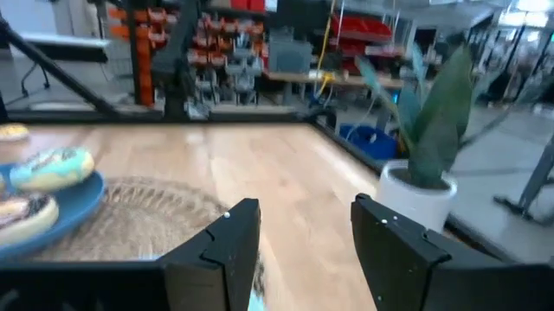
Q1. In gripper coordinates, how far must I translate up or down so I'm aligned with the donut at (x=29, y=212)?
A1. Move the gripper 9.5 centimetres down.

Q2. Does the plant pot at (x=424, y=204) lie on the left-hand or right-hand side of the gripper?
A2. Going by the photo, right.

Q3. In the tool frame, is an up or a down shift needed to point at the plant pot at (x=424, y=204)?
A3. The gripper should go down.

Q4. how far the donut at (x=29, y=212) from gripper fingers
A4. roughly 31.8 centimetres

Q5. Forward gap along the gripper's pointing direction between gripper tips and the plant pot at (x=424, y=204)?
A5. About 20.7 centimetres, forward only.

